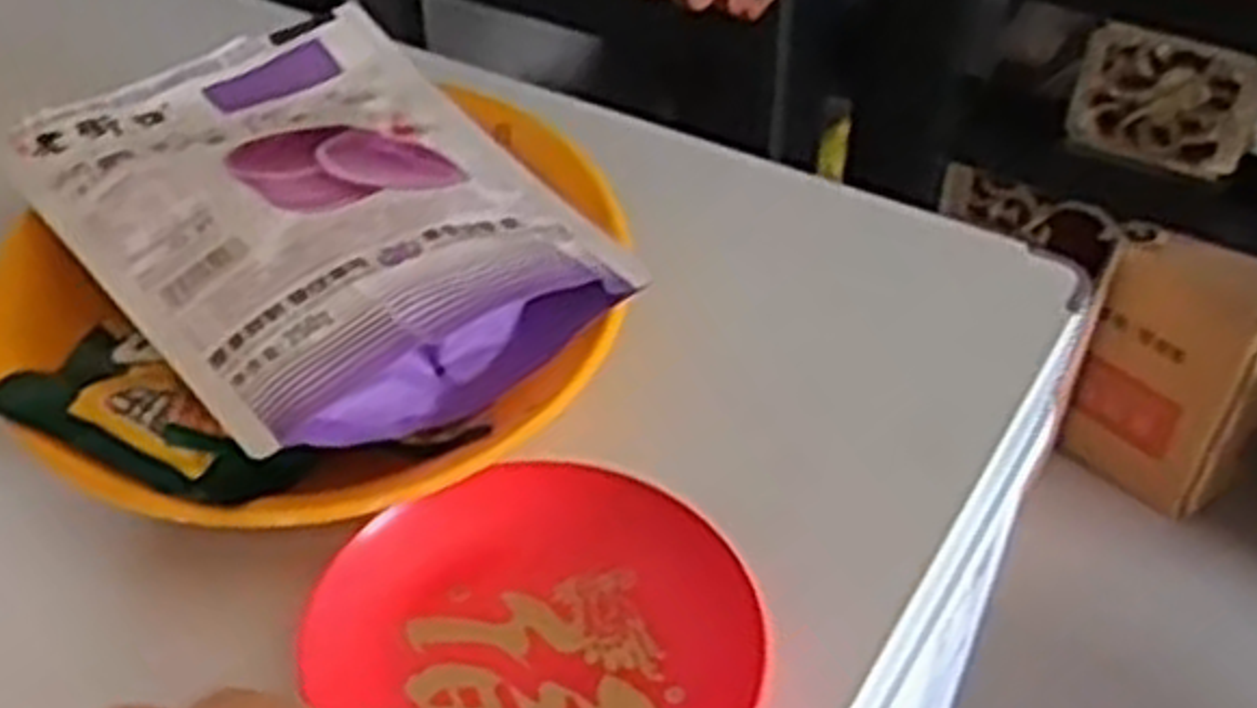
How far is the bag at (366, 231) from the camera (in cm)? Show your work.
Edge pixels: (180, 65), (480, 414)
Physical size ≈ 17.7 cm
Size in the image = sqrt((480 - 180)^2 + (414 - 65)^2) = 460 px
Focal length ≈ 1470 px
Depth = focal length * physical size / size in the image = 1470 * 17.7 / 460 = 56.6 cm
